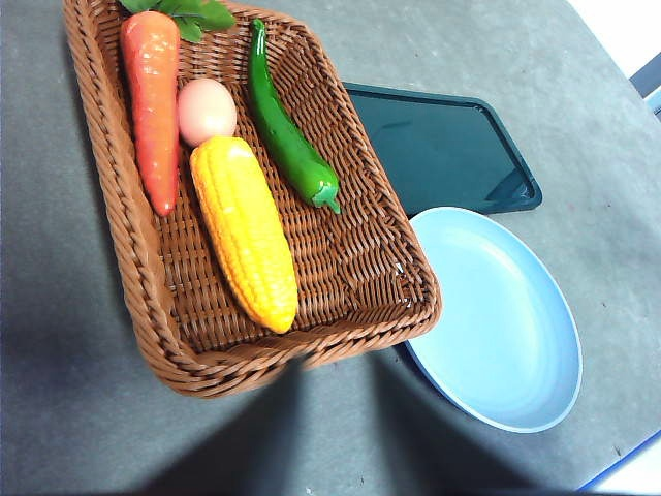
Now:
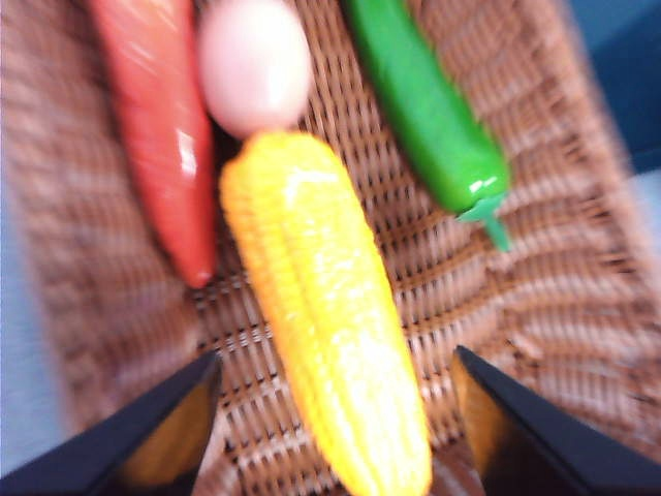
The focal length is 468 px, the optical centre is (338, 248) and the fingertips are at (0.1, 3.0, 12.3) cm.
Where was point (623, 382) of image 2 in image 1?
[399, 282]
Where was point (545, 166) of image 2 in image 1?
[356, 180]
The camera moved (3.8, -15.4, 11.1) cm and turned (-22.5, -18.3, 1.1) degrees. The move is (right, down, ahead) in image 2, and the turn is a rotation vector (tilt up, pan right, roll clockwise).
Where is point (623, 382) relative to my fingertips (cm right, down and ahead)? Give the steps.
Match in image 1: (399, 282)
Lens distortion: small
With the camera's turn undone = (399, 282) rotated by (22.5, 18.3, -1.1) degrees = (573, 82)
Disparity in y = 82 - 382 = -300 px
Pixels from centre = 82 - 248 = -166 px
Depth = (focal length · move down - pixels from centre · move ahead) / disparity = (468 · (-15.4) - (-166) · 11.1) / (-300) = (-7207.2 - (-1842.6)) / (-300) = -5364.6 / (-300) = 17.9 cm
Right of the camera = (x - centre x) · depth / focal length = (623 - 338) · 17.9 / 468 = 10.9 cm
Down from the camera = (y - centre y) · depth / focal length = (382 - 248) · 17.9 / 468 = 5.1 cm
From the fingertips = (right, down, depth) - fingertips = (10.9, 5.1, 17.9) - (0.1, 3.0, 12.3) = (10.8, 2.1, 5.6) cm
Between the fingers? no
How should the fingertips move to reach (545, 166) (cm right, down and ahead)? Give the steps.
Match in image 1: (356, 180)
Lens distortion: small
With the camera's turn undone = (356, 180) rotated by (22.5, 18.3, -1.1) degrees = (527, -48)
Disparity in y = -48 - 166 = -214 px
Pixels from centre = -48 - 248 = -296 px
Depth = (focal length · move down - pixels from centre · move ahead) / disparity = (468 · (-15.4) - (-296) · 11.1) / (-214) = (-7207.2 - (-3285.6)) / (-214) = -3921.6 / (-214) = 18.3 cm
Right of the camera = (x - centre x) · depth / focal length = (545 - 338) · 18.3 / 468 = 8.1 cm
Down from the camera = (y - centre y) · depth / focal length = (166 - 248) · 18.3 / 468 = -3.2 cm
From the fingertips = (right, down, depth) - fingertips = (8.1, -3.2, 18.3) - (0.1, 3.0, 12.3) = (8.0, -6.2, 6.0) cm
Between the fingers? no
